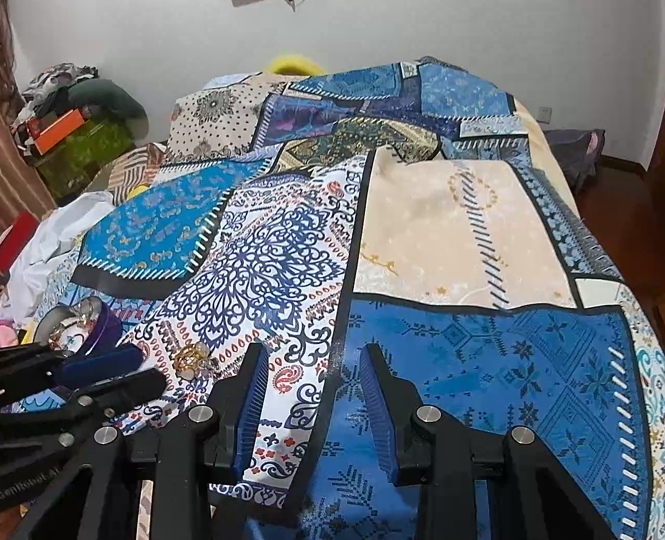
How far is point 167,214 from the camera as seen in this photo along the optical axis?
1.146 feet

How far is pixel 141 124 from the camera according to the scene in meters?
1.481

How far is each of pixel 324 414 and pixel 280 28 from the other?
151.4 cm

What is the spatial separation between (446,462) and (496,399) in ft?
0.306

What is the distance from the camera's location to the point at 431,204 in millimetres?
273

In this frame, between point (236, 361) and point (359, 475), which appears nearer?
point (359, 475)

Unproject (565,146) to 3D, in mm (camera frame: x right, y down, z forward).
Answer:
(1072, -558, 1090)

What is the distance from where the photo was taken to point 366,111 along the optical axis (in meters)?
0.605

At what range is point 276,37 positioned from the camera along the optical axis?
114.8cm

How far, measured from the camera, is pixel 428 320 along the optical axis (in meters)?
0.184

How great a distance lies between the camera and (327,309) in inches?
7.44

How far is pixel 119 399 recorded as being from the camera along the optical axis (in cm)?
12.2

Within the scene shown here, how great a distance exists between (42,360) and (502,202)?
0.380m

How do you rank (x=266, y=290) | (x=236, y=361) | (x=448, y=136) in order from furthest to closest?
(x=448, y=136) → (x=266, y=290) → (x=236, y=361)

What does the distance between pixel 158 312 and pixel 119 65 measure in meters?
1.822

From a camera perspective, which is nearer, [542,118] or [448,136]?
[448,136]

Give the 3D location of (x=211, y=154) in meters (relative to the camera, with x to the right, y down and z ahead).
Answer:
(-0.237, -0.232, 0.575)

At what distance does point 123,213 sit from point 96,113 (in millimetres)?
1425

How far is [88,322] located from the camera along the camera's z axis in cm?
22.9

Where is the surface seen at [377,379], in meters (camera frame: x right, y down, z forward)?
(0.015, 0.034, 0.096)

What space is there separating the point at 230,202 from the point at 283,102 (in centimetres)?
39.7

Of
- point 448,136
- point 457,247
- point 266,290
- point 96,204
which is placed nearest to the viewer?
point 266,290

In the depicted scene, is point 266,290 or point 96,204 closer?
point 266,290
